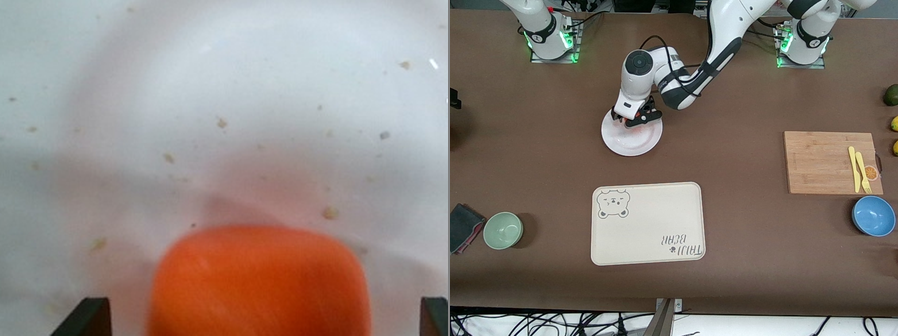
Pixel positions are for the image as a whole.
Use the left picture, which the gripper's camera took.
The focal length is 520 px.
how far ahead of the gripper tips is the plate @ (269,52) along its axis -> About 2.2 centimetres, forward only.
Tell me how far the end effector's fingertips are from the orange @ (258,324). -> 1.7 centimetres, roughly.
